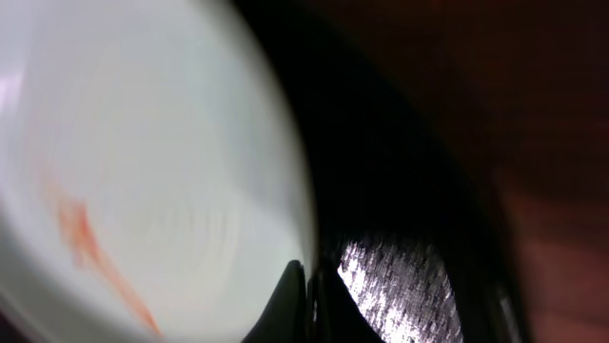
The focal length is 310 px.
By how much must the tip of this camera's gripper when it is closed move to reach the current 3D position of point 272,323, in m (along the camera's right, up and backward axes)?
(-0.005, 0.005, 0.035)

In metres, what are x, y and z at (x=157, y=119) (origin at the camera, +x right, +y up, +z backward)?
(-0.057, 0.020, -0.122)

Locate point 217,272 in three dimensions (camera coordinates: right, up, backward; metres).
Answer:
(-0.035, -0.043, -0.130)

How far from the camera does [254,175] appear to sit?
0.12m

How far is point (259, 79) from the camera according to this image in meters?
0.11

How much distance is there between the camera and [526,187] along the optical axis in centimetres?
9.3

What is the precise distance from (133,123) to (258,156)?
0.06 metres

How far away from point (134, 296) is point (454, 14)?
177mm

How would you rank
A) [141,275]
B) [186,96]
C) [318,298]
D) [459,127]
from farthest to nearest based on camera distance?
[141,275] → [186,96] → [459,127] → [318,298]

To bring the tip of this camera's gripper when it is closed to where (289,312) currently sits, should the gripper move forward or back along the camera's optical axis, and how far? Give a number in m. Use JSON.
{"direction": "back", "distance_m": 0.032}

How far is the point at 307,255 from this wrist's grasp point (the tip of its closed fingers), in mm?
24

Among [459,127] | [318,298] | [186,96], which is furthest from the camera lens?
[186,96]

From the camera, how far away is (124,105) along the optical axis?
0.12 metres

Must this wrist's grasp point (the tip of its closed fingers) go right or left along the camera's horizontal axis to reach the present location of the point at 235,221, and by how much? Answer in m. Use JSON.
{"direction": "left", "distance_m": 0.026}

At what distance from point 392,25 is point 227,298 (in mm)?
122

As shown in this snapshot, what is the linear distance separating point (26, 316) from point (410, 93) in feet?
0.77

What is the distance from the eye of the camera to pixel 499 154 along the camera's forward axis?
0.308 ft

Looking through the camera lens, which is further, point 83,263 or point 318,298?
point 83,263

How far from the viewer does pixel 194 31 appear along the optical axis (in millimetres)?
111

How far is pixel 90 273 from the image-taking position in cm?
15.7

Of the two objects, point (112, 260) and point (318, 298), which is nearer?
point (318, 298)

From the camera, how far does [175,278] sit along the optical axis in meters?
0.14

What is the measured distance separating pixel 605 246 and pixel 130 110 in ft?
0.55

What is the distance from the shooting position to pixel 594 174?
0.09m

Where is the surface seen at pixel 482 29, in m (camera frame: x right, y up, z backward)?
(0.053, 0.041, -0.089)

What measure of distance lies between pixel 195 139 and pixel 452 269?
0.10 m

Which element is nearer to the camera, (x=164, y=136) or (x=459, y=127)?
(x=459, y=127)
